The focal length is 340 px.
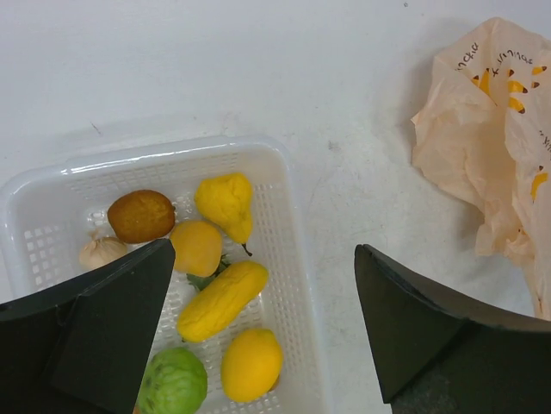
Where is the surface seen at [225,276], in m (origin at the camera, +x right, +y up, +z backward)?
(-0.056, -0.076, -0.394)

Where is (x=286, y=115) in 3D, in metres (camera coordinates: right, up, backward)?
(0.016, 0.125, -0.444)

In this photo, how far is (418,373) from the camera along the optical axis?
83 mm

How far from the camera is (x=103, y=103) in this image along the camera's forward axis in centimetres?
38.4

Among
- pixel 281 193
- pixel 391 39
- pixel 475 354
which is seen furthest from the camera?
pixel 391 39

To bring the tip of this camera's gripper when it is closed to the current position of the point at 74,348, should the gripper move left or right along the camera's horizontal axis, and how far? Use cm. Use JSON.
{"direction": "left", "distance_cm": 4.2}

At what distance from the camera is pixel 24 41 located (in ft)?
1.184

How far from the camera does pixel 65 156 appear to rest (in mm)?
377

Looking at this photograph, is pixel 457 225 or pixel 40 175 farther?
pixel 457 225

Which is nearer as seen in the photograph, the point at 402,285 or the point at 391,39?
the point at 402,285

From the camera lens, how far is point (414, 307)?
0.281ft

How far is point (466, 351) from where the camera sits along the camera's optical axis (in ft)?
0.204

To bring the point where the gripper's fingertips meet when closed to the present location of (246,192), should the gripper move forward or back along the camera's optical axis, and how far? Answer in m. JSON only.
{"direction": "forward", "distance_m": 0.231}

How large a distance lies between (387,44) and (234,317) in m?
0.425

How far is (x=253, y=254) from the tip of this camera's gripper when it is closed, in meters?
0.287

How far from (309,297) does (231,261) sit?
0.388 feet

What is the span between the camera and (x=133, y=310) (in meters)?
0.110

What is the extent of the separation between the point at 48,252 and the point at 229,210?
0.177 m

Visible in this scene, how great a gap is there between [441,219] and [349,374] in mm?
271

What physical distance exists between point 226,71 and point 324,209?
21.9cm

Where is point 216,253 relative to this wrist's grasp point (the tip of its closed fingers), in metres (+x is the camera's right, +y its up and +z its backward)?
(-0.057, -0.029, -0.221)

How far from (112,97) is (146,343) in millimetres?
348

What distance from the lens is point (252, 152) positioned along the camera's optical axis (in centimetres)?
33.7

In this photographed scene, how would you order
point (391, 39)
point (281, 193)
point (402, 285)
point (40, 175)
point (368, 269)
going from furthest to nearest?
point (391, 39) → point (281, 193) → point (40, 175) → point (368, 269) → point (402, 285)

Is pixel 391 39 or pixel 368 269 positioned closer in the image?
pixel 368 269

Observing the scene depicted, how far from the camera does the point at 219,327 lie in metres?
0.384

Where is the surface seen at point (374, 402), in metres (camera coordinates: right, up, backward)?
(0.152, -0.289, -0.507)
